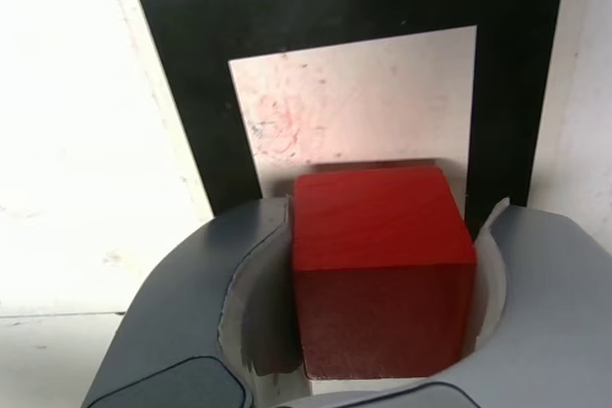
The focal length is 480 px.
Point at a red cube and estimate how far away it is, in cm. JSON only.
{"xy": [382, 256], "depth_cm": 10.3}
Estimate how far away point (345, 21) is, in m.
0.115
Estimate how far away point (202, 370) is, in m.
0.073
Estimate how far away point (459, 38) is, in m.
0.115
